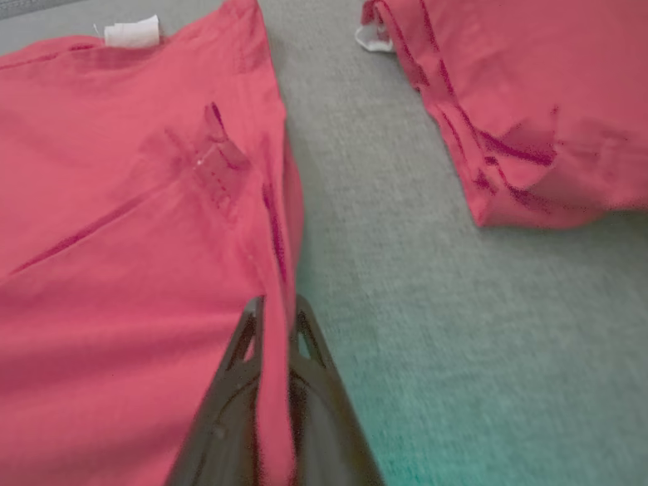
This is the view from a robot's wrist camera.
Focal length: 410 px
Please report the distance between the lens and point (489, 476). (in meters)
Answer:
0.104 m
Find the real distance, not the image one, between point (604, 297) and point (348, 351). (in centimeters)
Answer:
7.8 cm
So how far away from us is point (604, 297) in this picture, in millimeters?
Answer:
131 mm
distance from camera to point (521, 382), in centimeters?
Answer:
11.7 cm
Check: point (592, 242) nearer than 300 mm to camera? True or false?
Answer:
true
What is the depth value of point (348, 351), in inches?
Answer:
4.7 in
